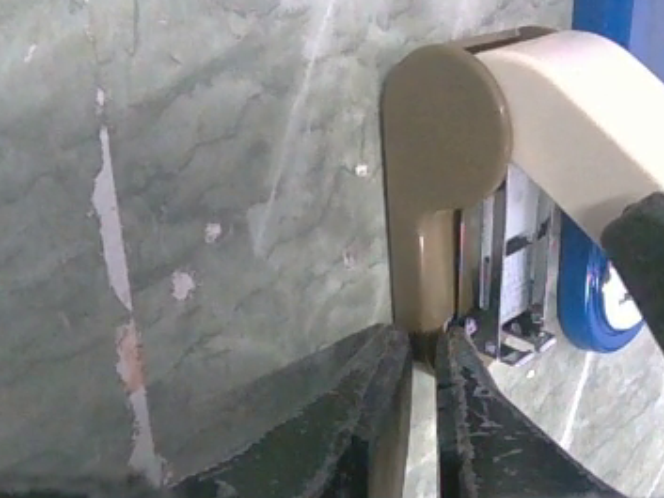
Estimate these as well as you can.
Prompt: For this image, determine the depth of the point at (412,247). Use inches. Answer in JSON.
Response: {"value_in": 5.6}

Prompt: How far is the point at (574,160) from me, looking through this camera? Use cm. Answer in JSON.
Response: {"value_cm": 11.6}

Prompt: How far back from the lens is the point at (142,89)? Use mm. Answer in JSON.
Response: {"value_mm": 111}

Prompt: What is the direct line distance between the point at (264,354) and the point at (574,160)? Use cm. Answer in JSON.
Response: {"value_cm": 5.8}

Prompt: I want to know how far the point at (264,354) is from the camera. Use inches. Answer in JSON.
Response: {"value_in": 5.3}

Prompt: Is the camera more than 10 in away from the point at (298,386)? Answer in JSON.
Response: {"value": false}

